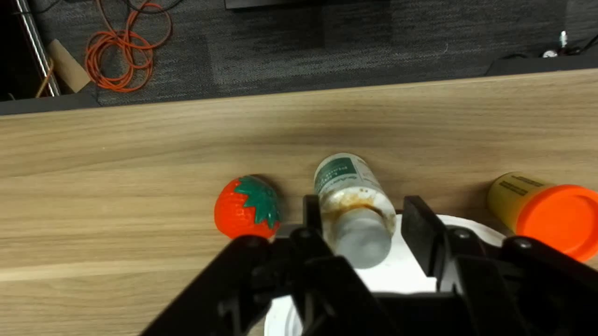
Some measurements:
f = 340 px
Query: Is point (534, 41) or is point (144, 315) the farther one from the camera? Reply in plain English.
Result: Point (534, 41) is further.
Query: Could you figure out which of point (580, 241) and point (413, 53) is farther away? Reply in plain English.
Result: Point (413, 53) is further.
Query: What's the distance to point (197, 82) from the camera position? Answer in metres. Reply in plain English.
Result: That's 1.31 m.
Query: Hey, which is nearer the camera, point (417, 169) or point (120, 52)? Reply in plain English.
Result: It's point (417, 169).
